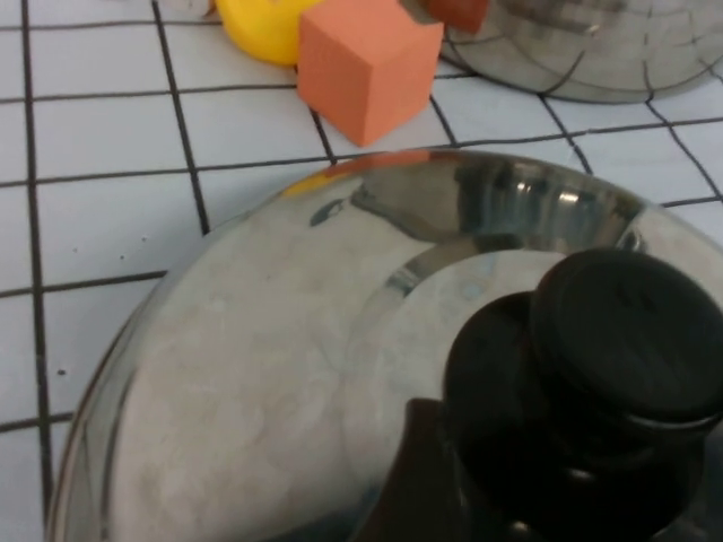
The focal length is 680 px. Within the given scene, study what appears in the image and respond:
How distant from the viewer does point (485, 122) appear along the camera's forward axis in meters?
0.271

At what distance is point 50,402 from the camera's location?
0.166 meters

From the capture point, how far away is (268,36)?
0.260m

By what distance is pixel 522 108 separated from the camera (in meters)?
0.281

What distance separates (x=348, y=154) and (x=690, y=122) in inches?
6.12

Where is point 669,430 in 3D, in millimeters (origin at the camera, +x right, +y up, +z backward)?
(43, -21, -95)

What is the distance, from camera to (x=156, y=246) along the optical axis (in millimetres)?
202

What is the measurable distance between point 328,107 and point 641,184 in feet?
0.400

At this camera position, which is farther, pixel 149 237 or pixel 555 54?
pixel 555 54

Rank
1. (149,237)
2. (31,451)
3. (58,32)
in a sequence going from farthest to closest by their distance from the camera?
(58,32) → (149,237) → (31,451)

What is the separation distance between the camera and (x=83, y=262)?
19.4 centimetres

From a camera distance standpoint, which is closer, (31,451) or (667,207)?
(31,451)

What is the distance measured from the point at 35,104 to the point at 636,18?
218mm

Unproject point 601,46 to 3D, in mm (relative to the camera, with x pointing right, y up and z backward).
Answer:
(95, 91, -267)

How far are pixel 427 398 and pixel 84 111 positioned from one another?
0.548 ft

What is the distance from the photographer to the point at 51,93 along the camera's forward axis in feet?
0.781

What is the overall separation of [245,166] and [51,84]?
0.076 metres

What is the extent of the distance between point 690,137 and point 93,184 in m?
0.235

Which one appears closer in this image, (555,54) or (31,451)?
(31,451)

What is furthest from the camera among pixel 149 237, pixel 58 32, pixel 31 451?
pixel 58 32

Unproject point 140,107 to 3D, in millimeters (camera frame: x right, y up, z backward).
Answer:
(-76, 61, -241)

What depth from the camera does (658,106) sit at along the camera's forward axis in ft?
0.977

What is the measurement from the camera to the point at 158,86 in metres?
0.250
